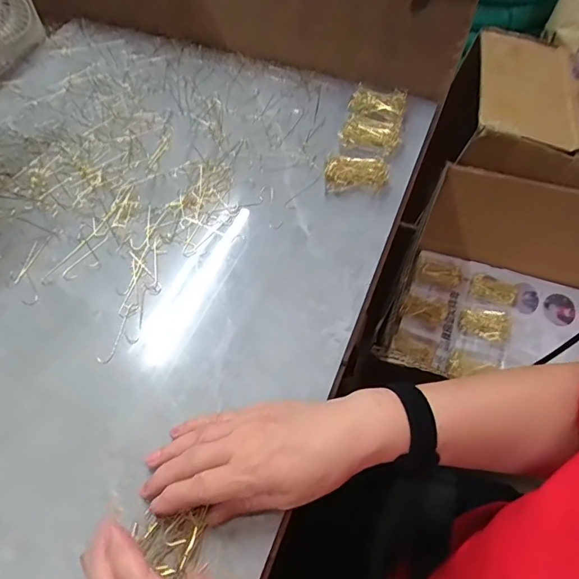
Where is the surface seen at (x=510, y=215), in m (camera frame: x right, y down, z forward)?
(0.335, -0.112, 0.669)

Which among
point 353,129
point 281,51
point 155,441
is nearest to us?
point 155,441

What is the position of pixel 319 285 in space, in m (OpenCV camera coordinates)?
(0.030, -0.004, 0.438)

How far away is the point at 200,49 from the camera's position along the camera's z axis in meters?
0.694

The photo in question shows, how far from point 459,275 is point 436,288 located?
0.046m

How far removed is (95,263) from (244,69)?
387 millimetres

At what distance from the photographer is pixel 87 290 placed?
433mm

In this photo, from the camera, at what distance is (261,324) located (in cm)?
41.4

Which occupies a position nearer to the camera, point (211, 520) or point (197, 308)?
point (211, 520)

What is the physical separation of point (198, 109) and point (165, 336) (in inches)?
13.73

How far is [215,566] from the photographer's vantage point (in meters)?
0.305

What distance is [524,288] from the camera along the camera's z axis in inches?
28.94

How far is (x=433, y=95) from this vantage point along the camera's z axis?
676 millimetres

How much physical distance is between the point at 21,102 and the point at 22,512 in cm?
53.8

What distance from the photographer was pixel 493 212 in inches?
26.64

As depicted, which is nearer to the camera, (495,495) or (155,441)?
(155,441)

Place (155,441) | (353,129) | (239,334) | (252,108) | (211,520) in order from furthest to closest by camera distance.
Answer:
(252,108), (353,129), (239,334), (155,441), (211,520)

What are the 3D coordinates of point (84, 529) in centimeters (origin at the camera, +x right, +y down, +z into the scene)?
(-14.8, 17.3, 31.8)

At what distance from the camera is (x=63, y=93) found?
0.621 meters

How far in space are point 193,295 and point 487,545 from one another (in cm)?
30.6

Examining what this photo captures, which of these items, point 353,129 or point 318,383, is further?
point 353,129

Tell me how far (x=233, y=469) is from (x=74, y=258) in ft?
0.940

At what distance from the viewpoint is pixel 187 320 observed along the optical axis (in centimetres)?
41.4
